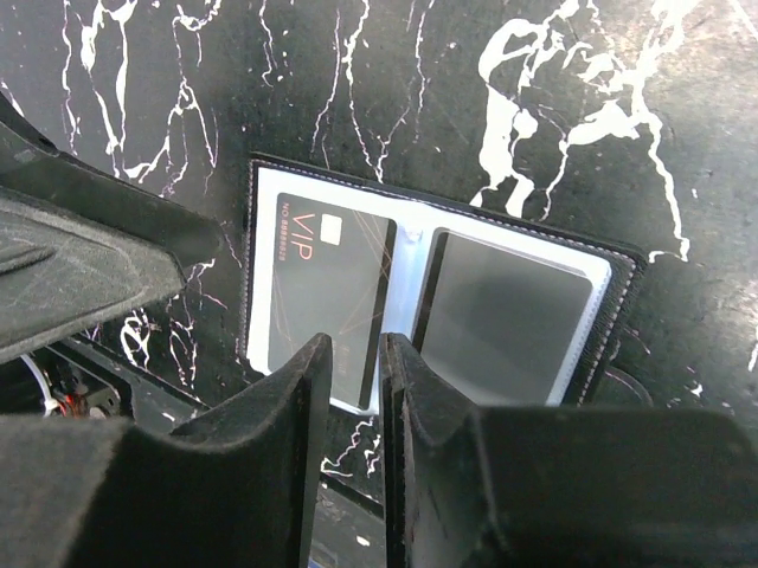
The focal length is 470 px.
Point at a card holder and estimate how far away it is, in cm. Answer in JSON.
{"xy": [424, 266], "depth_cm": 17.0}
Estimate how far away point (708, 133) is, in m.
0.129
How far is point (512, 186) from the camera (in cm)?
15.8
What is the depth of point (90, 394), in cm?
33.4
